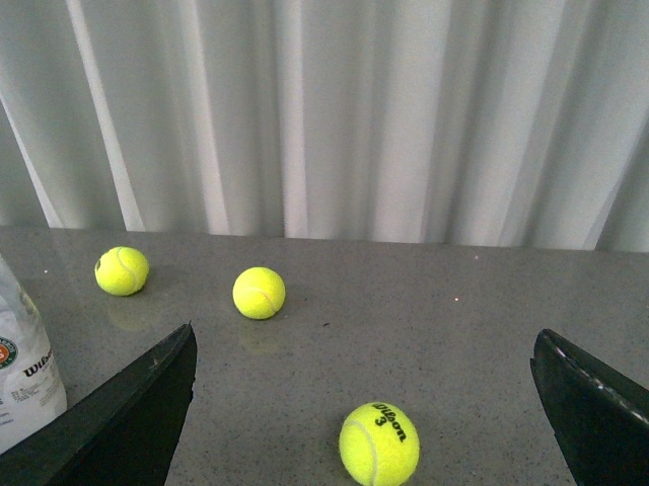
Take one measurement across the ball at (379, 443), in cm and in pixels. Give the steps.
True size ≈ 6.6 cm
Edges: (339, 443), (419, 443)
Size in pixels = 419 - 339 = 80 px
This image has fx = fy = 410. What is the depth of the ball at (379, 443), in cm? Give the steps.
Depth = focal length × true size / size in pixels = 410 × 6.6 / 80 = 33.8 cm
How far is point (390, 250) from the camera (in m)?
0.695
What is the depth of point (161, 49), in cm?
59.9
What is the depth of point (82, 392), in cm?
43.0
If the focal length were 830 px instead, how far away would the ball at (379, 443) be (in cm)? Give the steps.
Depth = focal length × true size / size in pixels = 830 × 6.6 / 80 = 68.5 cm
